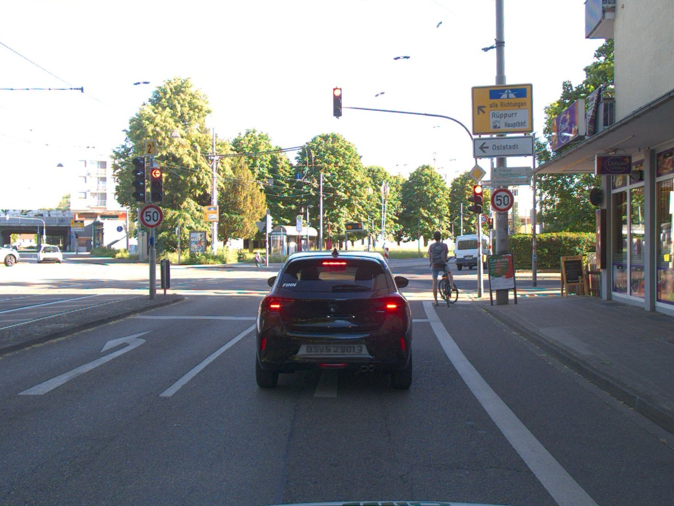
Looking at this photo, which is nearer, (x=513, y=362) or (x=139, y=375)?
(x=139, y=375)

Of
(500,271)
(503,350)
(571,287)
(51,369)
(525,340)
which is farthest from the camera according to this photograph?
(500,271)

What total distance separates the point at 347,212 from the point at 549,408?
234ft

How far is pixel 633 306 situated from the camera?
1435 centimetres

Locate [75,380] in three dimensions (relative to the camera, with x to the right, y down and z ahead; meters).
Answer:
(-2.92, 1.36, 7.70)

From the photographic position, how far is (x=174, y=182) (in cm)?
5947

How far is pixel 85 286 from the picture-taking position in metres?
25.5

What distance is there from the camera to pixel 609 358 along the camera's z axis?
27.7 feet

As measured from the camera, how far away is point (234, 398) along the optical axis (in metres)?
6.96

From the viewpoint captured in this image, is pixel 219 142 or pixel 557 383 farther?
pixel 219 142

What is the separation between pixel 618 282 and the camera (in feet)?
53.4

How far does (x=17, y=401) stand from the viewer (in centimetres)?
671

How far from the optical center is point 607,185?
1654 centimetres

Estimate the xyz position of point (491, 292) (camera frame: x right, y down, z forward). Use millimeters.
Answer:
(5173, 1236, 22612)

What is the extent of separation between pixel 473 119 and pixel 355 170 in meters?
59.2

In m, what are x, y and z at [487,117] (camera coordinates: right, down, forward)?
(3.87, -3.34, 17.42)

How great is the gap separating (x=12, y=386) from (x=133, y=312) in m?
7.27

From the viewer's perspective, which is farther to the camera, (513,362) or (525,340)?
(525,340)

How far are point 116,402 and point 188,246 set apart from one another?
5729 centimetres

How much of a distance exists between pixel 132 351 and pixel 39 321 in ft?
16.2

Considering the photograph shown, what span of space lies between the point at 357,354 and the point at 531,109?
12.3 meters

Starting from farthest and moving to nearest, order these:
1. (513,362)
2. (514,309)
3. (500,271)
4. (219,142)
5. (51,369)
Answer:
(219,142) → (500,271) → (514,309) → (513,362) → (51,369)

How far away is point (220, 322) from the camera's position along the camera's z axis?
1361 centimetres
